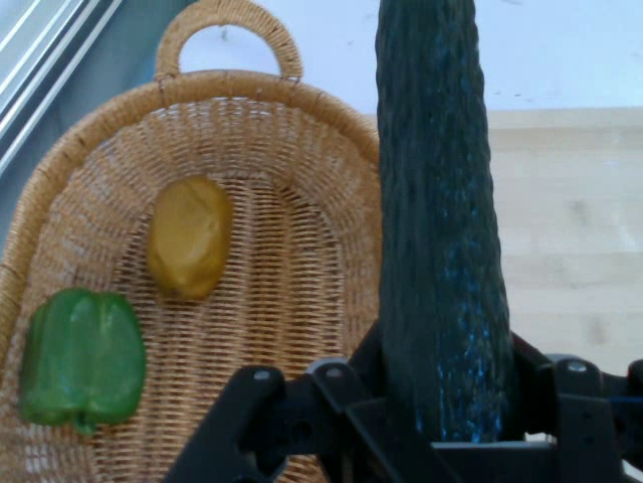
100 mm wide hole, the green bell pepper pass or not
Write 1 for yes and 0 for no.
1
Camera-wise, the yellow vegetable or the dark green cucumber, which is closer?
dark green cucumber
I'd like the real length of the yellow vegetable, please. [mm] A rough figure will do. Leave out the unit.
84
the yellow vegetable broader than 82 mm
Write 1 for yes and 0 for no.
0
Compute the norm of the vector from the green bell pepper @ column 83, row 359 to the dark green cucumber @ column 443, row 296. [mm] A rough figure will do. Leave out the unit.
273
